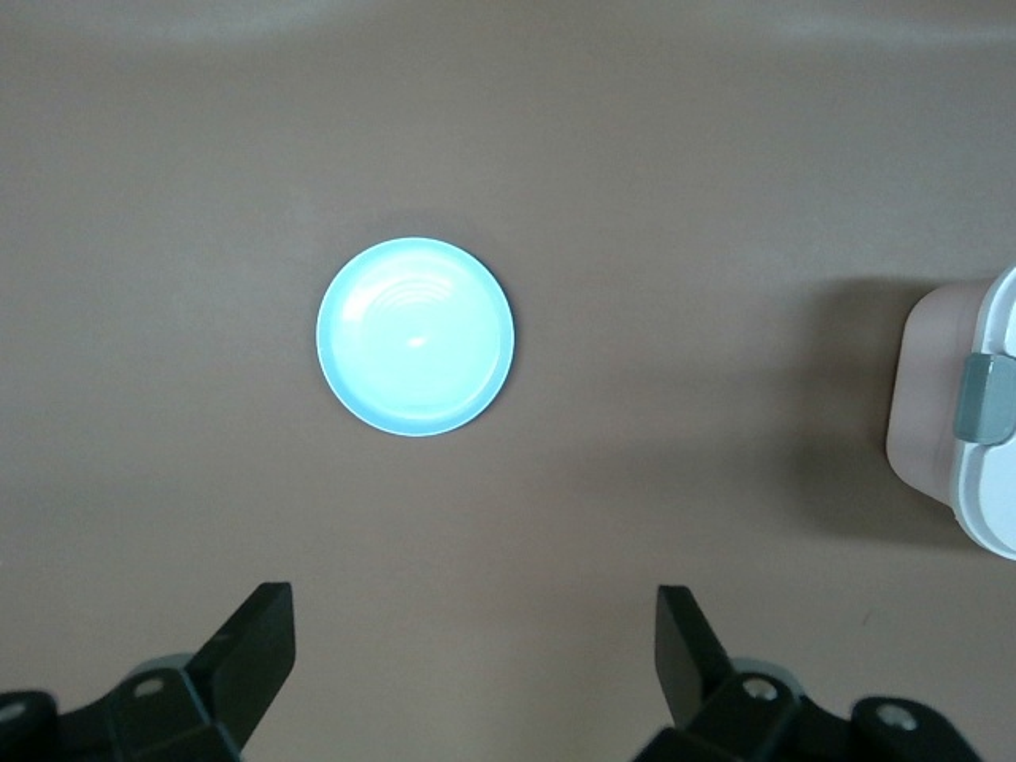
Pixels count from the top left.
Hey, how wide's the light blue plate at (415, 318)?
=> 18.6 centimetres
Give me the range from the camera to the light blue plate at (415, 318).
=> 58.5 centimetres
